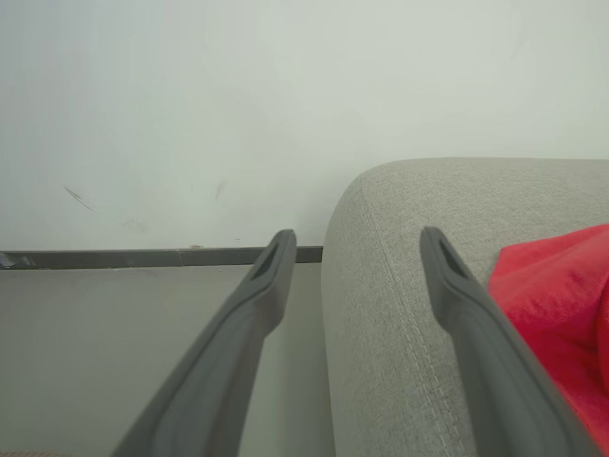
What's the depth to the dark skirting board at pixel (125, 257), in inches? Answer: About 30 inches.
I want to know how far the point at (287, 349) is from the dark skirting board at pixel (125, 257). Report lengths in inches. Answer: About 18 inches.
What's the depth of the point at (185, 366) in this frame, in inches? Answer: About 3 inches.
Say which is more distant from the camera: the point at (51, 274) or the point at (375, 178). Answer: The point at (51, 274).
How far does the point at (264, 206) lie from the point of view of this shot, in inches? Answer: About 28 inches.
